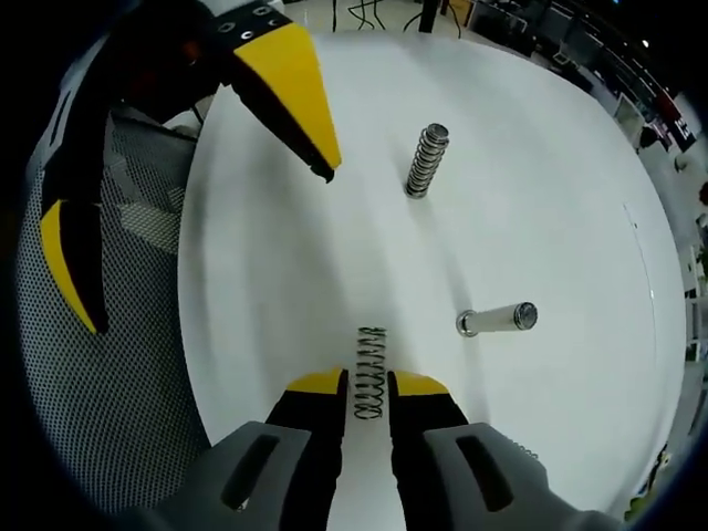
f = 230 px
Of the bare metal pin seen at (x=497, y=320) and the loose spring seen at (x=371, y=373), the more remote from the camera is the loose spring.
The surface at (x=346, y=436) lies at roughly 113 mm from the camera.
The distance from the camera to the surface at (x=177, y=256) is 155 mm.
